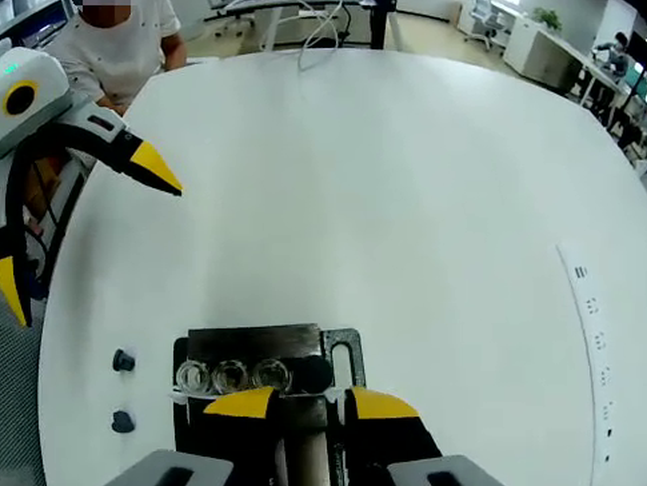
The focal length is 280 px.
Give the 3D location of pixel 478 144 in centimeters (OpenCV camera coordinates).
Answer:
(20.5, -13.0, 31.7)

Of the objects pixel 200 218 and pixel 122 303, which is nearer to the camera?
pixel 122 303

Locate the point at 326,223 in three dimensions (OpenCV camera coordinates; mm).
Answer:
(2, -17, 246)

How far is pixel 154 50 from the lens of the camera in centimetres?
55.0

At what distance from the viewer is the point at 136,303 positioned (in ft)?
0.66

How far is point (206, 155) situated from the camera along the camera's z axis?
0.952 ft

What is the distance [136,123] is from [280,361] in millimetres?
412

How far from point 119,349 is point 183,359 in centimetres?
5.9

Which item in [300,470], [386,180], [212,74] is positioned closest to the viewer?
[300,470]

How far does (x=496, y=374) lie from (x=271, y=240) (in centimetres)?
22.1

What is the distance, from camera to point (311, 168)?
279 mm

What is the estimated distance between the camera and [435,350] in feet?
0.63

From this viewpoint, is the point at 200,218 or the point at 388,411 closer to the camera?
the point at 388,411

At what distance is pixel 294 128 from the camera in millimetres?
313

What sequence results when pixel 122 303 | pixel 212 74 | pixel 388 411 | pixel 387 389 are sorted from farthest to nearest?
pixel 212 74 > pixel 122 303 > pixel 387 389 > pixel 388 411

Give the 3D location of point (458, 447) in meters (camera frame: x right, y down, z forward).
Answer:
(0.104, 0.149, 0.151)

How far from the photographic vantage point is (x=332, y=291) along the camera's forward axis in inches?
8.44

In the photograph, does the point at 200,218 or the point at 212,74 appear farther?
the point at 212,74

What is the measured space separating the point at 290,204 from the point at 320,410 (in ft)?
0.58

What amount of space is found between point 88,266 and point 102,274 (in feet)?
0.09

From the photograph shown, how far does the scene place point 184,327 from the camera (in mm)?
194

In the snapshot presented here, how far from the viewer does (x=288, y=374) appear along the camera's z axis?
134mm

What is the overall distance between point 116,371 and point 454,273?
0.30m
